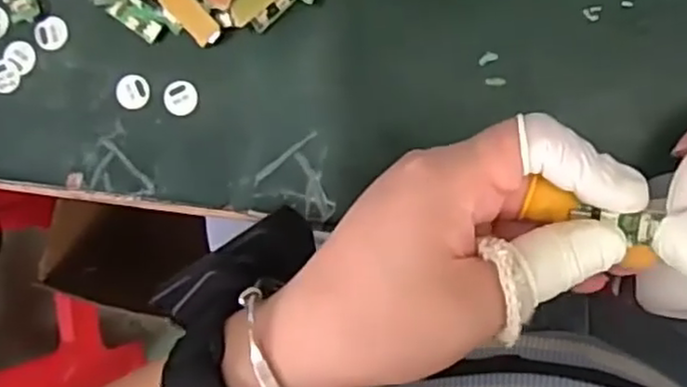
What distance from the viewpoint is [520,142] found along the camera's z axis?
22.3cm

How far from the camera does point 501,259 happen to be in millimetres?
220

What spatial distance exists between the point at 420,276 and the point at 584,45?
0.161 metres

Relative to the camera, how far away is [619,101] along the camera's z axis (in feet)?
1.013

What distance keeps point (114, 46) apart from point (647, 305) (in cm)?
28.6

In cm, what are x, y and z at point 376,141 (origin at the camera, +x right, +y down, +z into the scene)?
(1.7, -2.5, 33.2)

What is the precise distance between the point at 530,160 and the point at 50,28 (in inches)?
10.77

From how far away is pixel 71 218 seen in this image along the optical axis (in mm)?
969

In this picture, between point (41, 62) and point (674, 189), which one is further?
point (41, 62)

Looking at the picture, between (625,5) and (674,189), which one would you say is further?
(625,5)

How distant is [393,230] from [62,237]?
0.831 m

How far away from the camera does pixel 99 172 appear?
1.235ft

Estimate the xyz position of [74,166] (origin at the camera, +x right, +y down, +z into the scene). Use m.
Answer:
(-0.134, -0.013, 0.380)

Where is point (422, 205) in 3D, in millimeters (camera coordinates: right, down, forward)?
(27, 4, 225)

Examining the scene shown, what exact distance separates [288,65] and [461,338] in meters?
0.180

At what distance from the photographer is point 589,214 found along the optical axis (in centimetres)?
23.5

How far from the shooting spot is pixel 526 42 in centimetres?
32.3

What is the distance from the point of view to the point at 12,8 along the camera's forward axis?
0.387 m

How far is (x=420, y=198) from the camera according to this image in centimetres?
22.6

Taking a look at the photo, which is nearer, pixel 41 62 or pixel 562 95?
pixel 562 95

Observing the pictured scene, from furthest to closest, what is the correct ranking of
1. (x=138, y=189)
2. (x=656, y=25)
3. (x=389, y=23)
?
1. (x=138, y=189)
2. (x=389, y=23)
3. (x=656, y=25)

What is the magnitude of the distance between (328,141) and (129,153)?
0.105 m

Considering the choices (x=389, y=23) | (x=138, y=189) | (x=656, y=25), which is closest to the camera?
(x=656, y=25)
